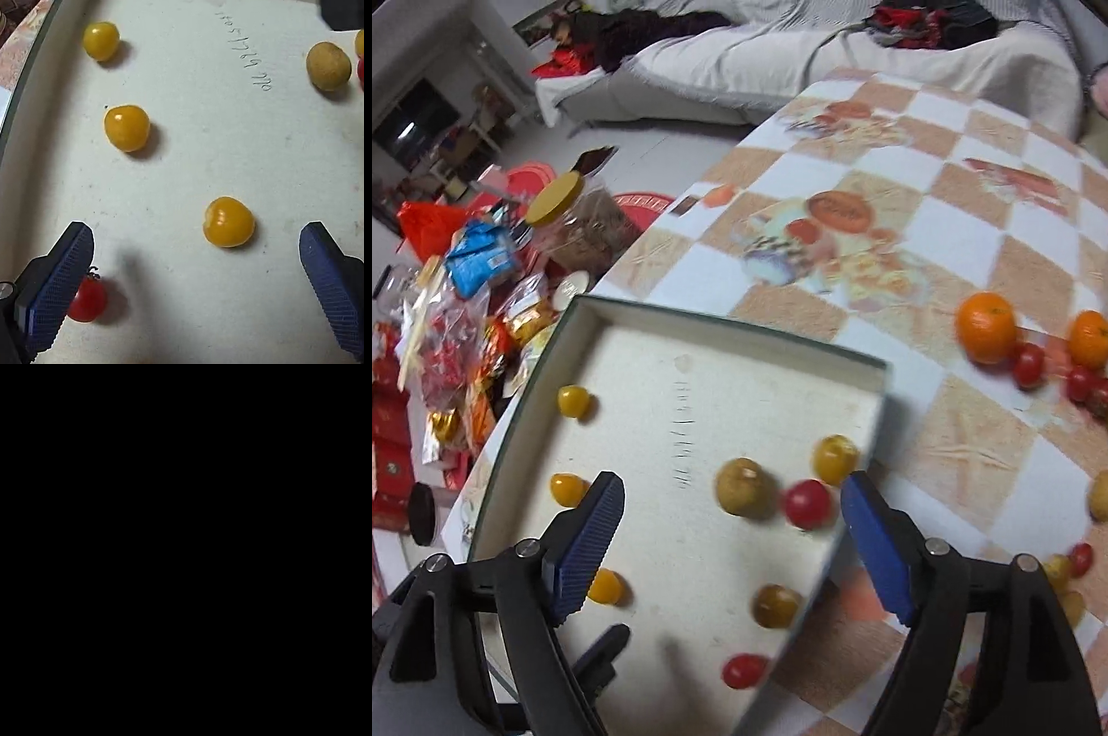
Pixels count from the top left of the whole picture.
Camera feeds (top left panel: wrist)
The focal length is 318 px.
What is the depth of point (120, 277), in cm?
13.4
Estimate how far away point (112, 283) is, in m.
0.133
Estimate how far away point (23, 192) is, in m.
0.143
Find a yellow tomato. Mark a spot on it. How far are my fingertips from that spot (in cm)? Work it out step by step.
Where the fingertips would meet: pixel (196, 222), depth: about 13.1 cm
Yellow tomato: pixel (228, 222), depth: about 12.7 cm
Forward = object depth - fingertip depth = 12.7 - 13.1 = -0.4 cm
Right of the fingertips: about 1.3 cm
Down from the fingertips: about -0.1 cm
Total distance = sqrt(forward^2 + right^2 + down^2) = sqrt((-0.4)^2 + 1.3^2 + (-0.1)^2) = 1.4 cm
